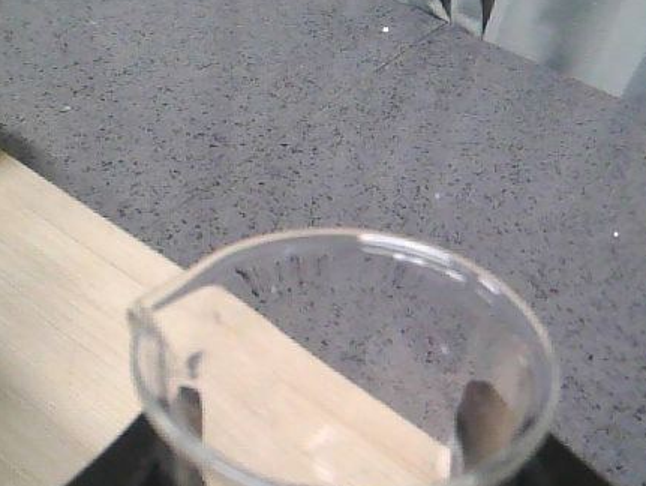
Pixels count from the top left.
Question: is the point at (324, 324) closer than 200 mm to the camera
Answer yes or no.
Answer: Yes

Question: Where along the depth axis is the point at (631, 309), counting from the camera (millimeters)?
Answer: About 341 mm from the camera.

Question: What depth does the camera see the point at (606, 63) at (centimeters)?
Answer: Maybe 50 cm.

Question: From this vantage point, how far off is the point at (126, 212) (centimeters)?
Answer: Maybe 34 cm.

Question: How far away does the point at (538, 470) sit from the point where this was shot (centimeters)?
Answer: Approximately 9 cm.

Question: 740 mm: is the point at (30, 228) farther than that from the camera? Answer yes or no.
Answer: No

